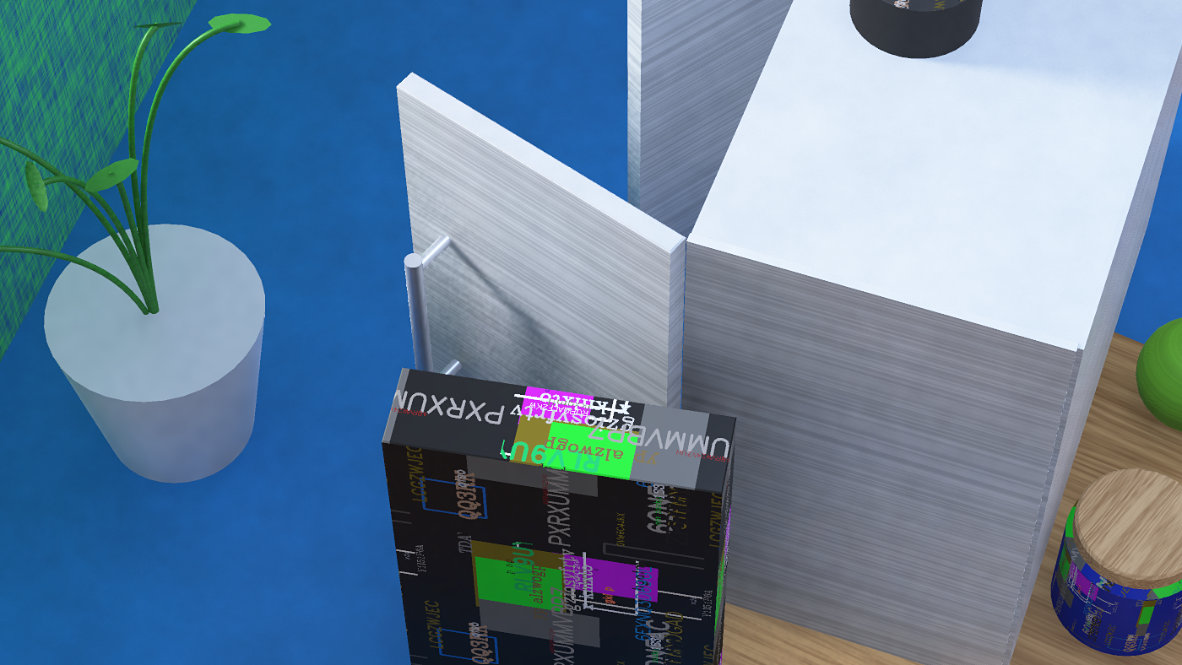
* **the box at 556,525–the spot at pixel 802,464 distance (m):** 0.16
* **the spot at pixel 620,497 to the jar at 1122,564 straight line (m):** 0.36
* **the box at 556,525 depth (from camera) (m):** 1.53
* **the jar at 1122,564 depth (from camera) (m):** 1.66
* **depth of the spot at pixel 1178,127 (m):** 1.99
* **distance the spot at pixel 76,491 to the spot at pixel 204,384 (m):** 0.17
